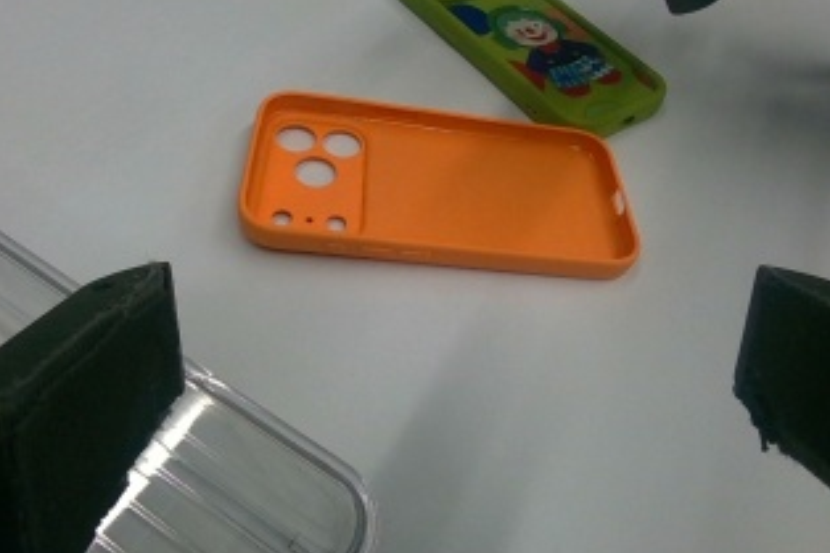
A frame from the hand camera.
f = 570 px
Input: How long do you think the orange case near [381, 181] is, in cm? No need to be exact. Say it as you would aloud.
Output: Fifteen centimetres.
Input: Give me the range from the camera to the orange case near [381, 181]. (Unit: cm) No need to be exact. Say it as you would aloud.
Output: Twenty-three centimetres.
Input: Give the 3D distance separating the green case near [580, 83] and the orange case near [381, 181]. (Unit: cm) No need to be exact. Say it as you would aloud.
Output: Twelve centimetres.
